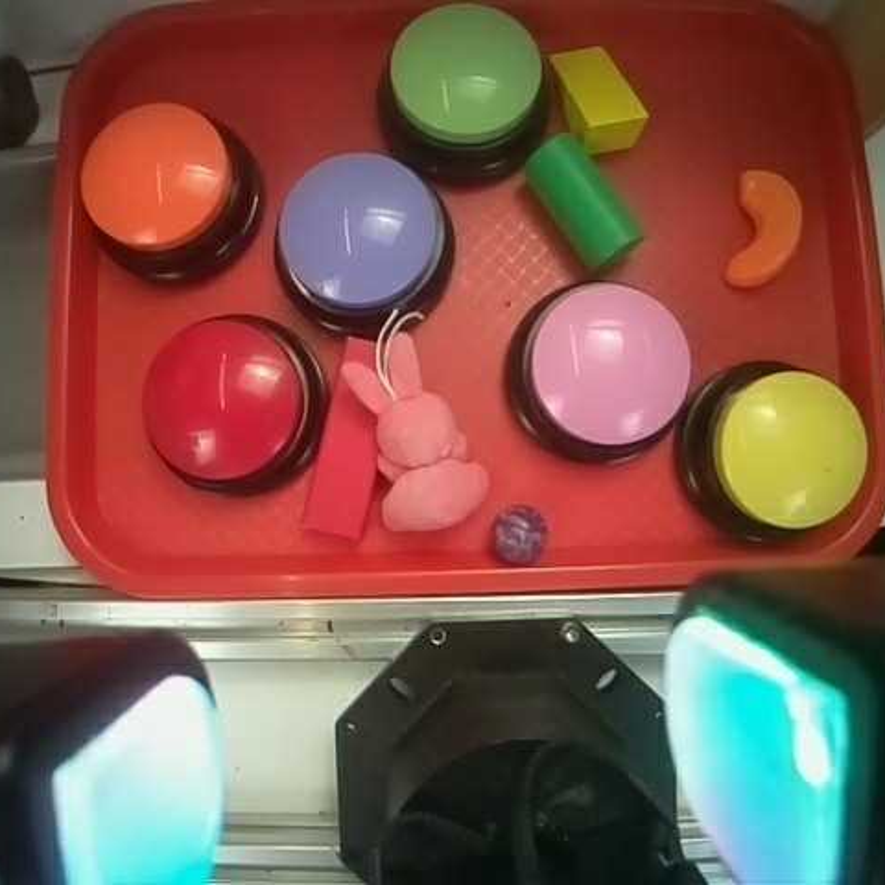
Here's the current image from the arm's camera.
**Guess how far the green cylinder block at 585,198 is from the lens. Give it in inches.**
11.0 in.

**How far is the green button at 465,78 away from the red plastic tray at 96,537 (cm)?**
28.1 cm.

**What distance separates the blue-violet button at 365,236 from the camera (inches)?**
10.8 in.

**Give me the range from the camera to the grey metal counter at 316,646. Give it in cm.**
29.2 cm.

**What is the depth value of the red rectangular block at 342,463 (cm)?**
28.7 cm.

